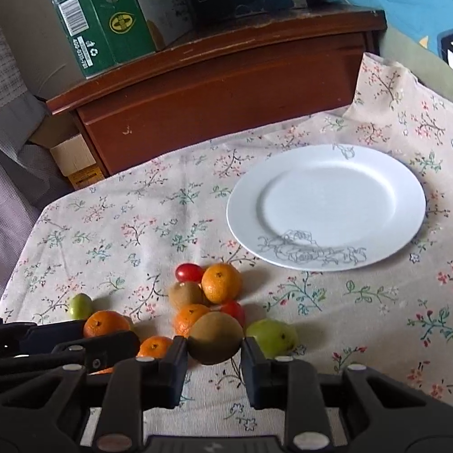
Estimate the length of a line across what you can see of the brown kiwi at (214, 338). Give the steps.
Real span: about 2.4 cm
Edge pixels: (199, 362), (229, 315)
Span in the image = sqrt((229 - 199)^2 + (362 - 315)^2) = 56 px
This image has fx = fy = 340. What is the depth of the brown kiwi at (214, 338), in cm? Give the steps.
Depth = focal length * real span / span in the image = 340 * 2.4 / 56 = 14.6 cm
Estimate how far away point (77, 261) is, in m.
0.393
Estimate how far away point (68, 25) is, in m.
0.332
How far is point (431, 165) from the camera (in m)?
0.311
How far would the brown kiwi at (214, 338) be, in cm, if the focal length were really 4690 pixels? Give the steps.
Depth = focal length * real span / span in the image = 4690 * 2.4 / 56 = 201.0 cm
